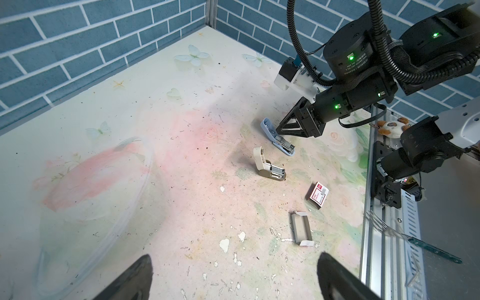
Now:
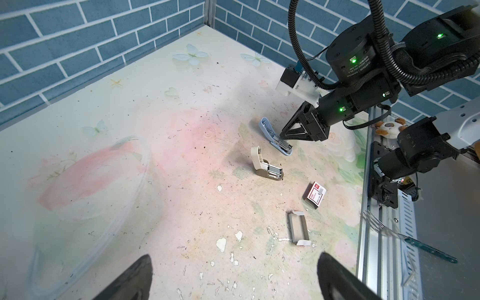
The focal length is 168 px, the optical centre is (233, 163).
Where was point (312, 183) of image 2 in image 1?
[314, 183]
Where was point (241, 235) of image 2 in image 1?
[244, 235]
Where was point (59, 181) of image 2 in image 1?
[63, 182]
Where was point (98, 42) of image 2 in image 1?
[100, 44]
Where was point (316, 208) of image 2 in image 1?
[318, 208]
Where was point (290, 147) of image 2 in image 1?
[292, 147]
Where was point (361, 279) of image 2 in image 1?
[364, 279]
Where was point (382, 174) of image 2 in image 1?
[385, 174]
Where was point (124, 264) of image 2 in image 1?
[128, 264]
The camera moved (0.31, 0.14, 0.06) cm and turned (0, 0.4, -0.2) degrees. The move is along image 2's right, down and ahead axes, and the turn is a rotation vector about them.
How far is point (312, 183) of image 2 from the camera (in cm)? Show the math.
In image 1: (314, 183)
Lens distortion: small
Without the rotation = (314, 183) rotated by (0, -0.4, 0.2) degrees = (312, 183)
Shift in x = 312 - 312 = 0 px, too small to triangulate
Depth: about 40.3 cm
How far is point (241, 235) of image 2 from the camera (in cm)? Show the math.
In image 1: (244, 235)
Lens distortion: small, but non-square pixels can throw off triangulation
Depth: about 31.3 cm
